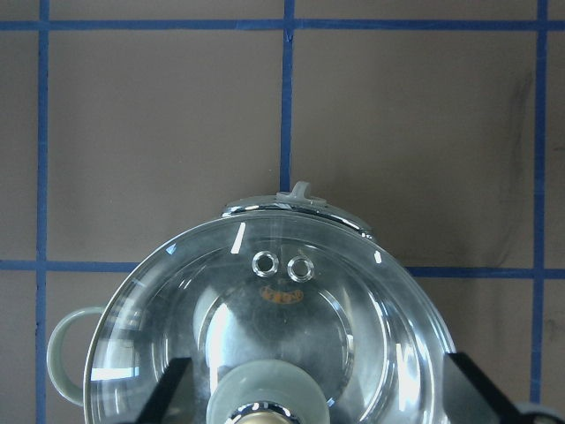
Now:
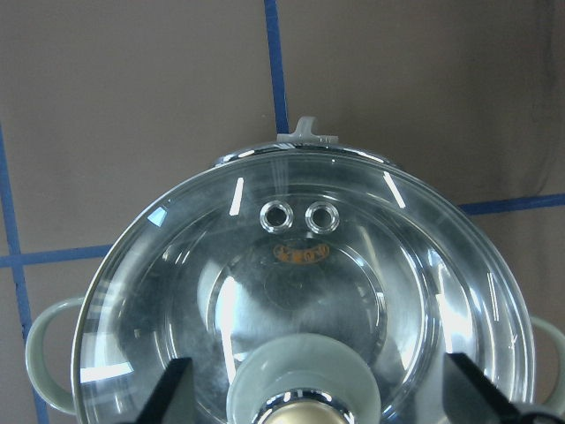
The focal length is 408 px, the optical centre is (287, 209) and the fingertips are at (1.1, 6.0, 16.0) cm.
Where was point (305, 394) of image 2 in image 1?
[269, 406]
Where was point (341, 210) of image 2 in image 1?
[320, 262]
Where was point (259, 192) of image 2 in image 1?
[256, 240]
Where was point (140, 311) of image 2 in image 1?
[147, 325]
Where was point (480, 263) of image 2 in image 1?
[427, 322]
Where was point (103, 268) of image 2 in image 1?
[124, 285]
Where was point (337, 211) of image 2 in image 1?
[313, 265]
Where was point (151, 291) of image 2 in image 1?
[157, 309]
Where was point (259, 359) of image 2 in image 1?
[238, 375]
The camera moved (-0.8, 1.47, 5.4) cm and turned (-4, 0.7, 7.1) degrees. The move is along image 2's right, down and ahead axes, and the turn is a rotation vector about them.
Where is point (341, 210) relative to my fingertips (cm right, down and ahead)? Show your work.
Match in image 1: (320, 262)
Lens distortion: small
With the camera's turn undone = (320, 262) rotated by (4, -0.7, -7.1) degrees = (319, 229)
Shift in x = 319 - 341 = -22 px
Pixels from centre = 319 - 287 = 32 px
Depth = (focal length * move right - pixels from centre * move ahead) / shift = (408 * (-0.8) - 32 * 5.4) / (-22) = (-326.4 - 172.8) / (-22) = -499.2 / (-22) = 22.7 cm
Right of the camera = (x - centre x) * depth / focal length = (341 - 287) * 22.7 / 408 = 3.0 cm
Down from the camera = (y - centre y) * depth / focal length = (210 - 209) * 22.7 / 408 = 0.1 cm
Offset = (right, down, depth) - fingertips = (3.0, 0.1, 22.7) - (1.1, 6.0, 16.0) = (1.9, -5.9, 6.7) cm
Between the fingers? no
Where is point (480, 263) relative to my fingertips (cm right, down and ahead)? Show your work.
Match in image 1: (427, 322)
Lens distortion: small
With the camera's turn undone = (427, 322) rotated by (4, -0.7, -7.1) degrees = (430, 274)
Shift in x = 430 - 480 = -50 px
Pixels from centre = 430 - 287 = 143 px
Depth = (focal length * move right - pixels from centre * move ahead) / shift = (408 * (-0.8) - 143 * 5.4) / (-50) = (-326.4 - 772.2) / (-50) = -1098.6 / (-50) = 22.0 cm
Right of the camera = (x - centre x) * depth / focal length = (480 - 287) * 22.0 / 408 = 10.4 cm
Down from the camera = (y - centre y) * depth / focal length = (263 - 209) * 22.0 / 408 = 2.9 cm
Offset = (right, down, depth) - fingertips = (10.4, 2.9, 22.0) - (1.1, 6.0, 16.0) = (9.3, -3.1, 6.0) cm
Between the fingers? no
